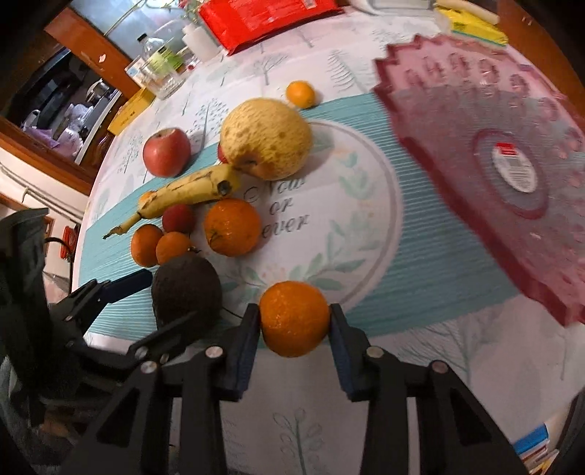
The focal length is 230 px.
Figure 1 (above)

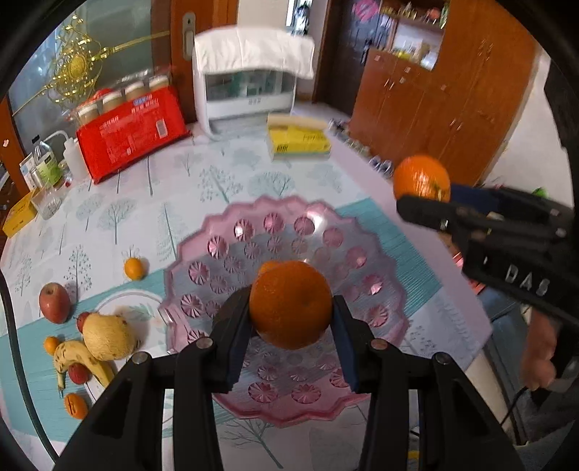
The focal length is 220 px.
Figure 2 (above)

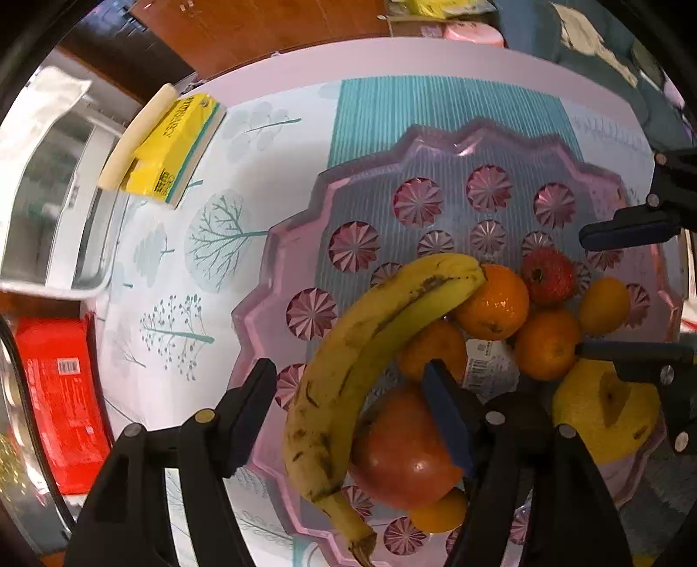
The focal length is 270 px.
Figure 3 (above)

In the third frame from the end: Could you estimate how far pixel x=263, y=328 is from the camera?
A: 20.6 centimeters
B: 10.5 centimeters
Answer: B
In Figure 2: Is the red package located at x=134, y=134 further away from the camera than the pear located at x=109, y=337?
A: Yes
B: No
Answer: A
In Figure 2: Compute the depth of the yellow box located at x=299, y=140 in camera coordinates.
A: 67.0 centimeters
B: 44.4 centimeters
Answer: B
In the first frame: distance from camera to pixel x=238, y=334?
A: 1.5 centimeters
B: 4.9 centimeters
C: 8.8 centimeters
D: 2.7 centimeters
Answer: C
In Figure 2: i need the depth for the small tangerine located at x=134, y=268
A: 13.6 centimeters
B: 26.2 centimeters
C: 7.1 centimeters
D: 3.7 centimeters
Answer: B
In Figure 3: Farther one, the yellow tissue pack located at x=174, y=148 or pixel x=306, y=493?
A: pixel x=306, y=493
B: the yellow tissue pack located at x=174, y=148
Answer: B
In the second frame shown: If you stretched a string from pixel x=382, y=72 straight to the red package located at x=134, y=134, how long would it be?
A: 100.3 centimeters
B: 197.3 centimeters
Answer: B
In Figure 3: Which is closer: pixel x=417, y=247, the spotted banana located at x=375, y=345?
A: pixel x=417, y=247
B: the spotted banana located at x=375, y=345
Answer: B
